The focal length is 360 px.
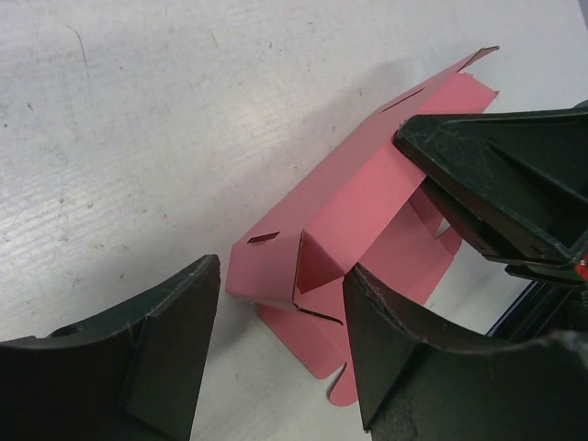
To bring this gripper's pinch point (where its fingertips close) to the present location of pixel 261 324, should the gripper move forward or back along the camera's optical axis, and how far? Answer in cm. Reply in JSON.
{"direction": "forward", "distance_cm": 5.3}

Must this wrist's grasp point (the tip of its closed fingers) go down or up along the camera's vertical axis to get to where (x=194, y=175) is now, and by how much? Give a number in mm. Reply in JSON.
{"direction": "up", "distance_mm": 43}

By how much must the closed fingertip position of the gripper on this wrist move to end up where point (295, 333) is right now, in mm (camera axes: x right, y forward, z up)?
(7, 60, -46)

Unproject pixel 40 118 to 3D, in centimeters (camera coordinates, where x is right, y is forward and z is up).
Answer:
(-11.1, 15.8, 4.7)

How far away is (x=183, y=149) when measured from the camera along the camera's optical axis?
0.188 meters

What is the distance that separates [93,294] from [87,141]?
2.77 inches

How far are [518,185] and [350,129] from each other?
122mm

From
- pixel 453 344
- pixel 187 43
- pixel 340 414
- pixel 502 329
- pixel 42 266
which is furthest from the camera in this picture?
pixel 502 329

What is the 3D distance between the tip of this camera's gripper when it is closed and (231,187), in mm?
69

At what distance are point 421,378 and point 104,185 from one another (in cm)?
16.1

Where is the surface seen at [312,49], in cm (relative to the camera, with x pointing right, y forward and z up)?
(1.4, 23.5, 11.5)

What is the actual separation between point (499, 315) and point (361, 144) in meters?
0.228

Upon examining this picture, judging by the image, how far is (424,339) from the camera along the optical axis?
0.223 feet

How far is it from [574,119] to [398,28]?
0.569ft

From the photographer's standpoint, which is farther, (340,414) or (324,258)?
(340,414)

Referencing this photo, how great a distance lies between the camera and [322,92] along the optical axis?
23.6 centimetres

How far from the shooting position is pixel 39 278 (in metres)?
0.153

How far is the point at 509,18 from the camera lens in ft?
1.179

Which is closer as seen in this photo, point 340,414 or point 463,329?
point 463,329

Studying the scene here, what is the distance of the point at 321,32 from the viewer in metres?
0.239

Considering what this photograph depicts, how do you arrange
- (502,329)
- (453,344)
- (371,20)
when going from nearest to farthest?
(453,344) → (371,20) → (502,329)

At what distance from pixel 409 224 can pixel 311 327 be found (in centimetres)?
10.7

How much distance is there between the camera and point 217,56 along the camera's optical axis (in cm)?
20.1

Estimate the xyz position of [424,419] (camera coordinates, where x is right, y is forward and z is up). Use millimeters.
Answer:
(23, 62, -34)

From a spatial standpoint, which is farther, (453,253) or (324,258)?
(453,253)

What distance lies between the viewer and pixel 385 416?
0.080 m

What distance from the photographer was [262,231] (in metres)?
0.180
